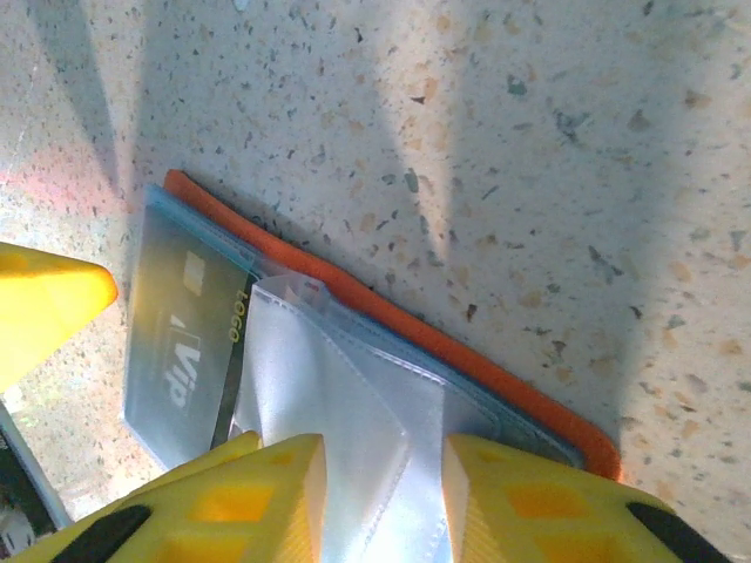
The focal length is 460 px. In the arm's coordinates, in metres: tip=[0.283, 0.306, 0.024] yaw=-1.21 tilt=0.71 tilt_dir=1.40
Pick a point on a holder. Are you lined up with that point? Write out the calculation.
Holder: pixel (386, 311)
Where the gripper would land if it went straight down: (397, 447)
Error right in the image ≈ -0.007 m
Error up in the image ≈ 0.027 m
Image right, in the arm's axes = (cos(yaw), sin(yaw)) = (cos(-1.21), sin(-1.21)) = (0.353, -0.936)
Image up, in the arm's axes = (-sin(yaw), cos(yaw)) = (0.936, 0.353)
Move = error right × image right + error up × image up = -0.007 × (0.353, -0.936) + 0.027 × (0.936, 0.353) = (0.023, 0.016) m
New position = tip + move = (0.283, 0.306) + (0.023, 0.016) = (0.306, 0.322) m
Length of the move = √(0.023² + 0.016²) = 0.028 m
Lined up (within 0.02 m)? 0.028 ≥ 0.02, so no
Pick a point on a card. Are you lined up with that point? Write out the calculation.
Card: pixel (176, 339)
Where the gripper would land if it went straight down: (397, 447)
Error right in the image ≈ -0.082 m
Error up in the image ≈ 0.013 m
Image right, in the arm's axes = (cos(yaw), sin(yaw)) = (cos(-1.21), sin(-1.21)) = (0.353, -0.936)
Image up, in the arm's axes = (-sin(yaw), cos(yaw)) = (0.936, 0.353)
Move = error right × image right + error up × image up = -0.082 × (0.353, -0.936) + 0.013 × (0.936, 0.353) = (-0.017, 0.081) m
New position = tip + move = (0.283, 0.306) + (-0.017, 0.081) = (0.266, 0.387) m
Length of the move = √((-0.017)² + 0.081²) = 0.083 m
Lined up (within 0.02 m)? 0.083 ≥ 0.02, so no
